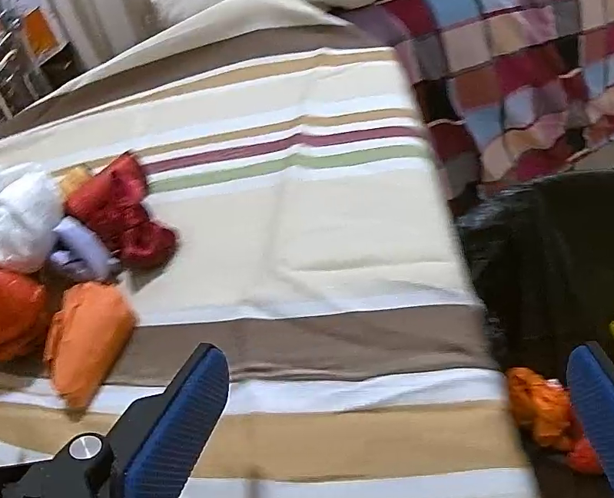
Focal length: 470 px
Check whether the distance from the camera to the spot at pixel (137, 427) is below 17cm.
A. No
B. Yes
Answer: B
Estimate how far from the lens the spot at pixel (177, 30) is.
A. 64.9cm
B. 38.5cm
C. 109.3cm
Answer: B
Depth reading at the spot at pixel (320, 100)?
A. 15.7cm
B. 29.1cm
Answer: B
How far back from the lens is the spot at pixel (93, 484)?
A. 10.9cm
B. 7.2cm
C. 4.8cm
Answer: B
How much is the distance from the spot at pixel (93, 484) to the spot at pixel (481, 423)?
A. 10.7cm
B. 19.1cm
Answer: A
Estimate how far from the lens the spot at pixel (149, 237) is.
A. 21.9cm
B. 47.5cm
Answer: A
